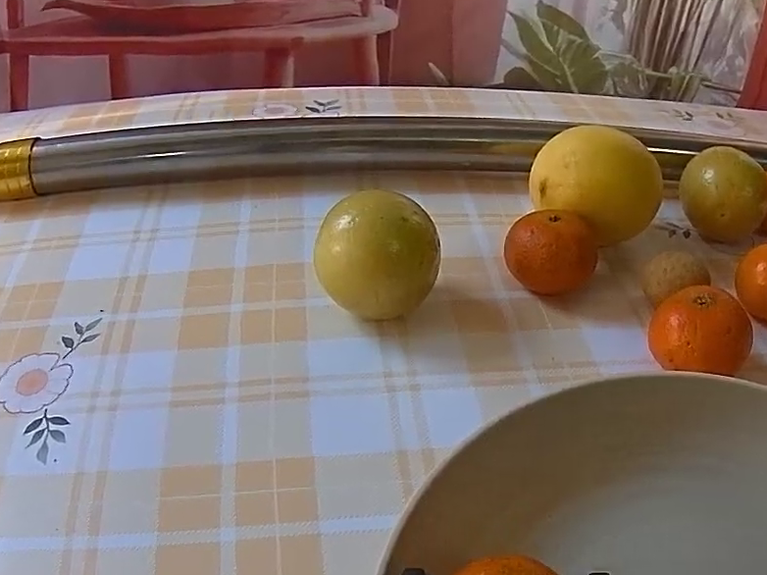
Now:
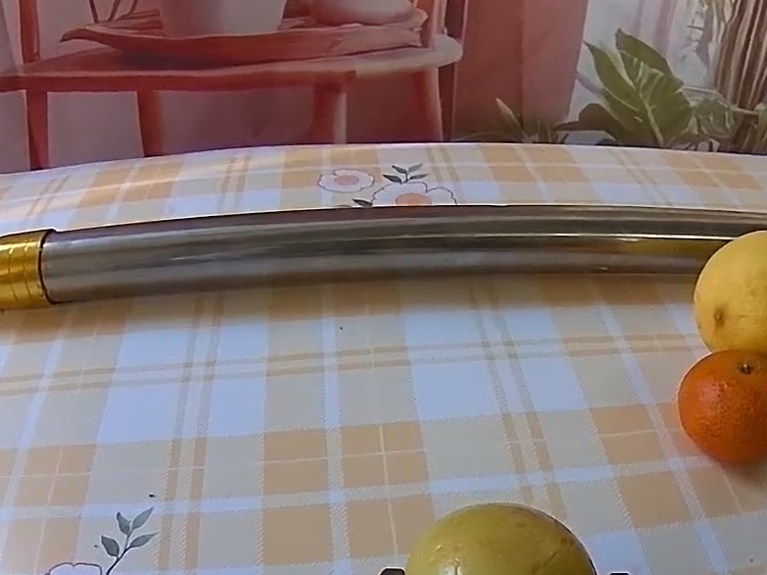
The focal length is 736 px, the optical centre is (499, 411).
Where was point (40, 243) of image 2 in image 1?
[30, 147]
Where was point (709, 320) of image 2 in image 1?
[537, 192]
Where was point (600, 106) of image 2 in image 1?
[524, 69]
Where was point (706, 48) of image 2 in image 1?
[621, 17]
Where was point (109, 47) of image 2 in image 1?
[85, 15]
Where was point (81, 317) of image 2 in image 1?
[58, 203]
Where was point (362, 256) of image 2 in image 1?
[276, 156]
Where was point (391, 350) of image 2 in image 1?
[291, 219]
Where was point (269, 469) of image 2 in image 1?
[189, 291]
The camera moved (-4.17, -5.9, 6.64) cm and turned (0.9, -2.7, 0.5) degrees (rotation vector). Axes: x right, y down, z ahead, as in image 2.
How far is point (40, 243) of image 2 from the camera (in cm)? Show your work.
Same point in image 1: (30, 147)
Lens distortion: too large to triangulate
Depth by eye: about 23.8 cm
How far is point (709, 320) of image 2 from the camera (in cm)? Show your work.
Same point in image 1: (537, 192)
Lens distortion: too large to triangulate
Depth by eye: about 24.4 cm
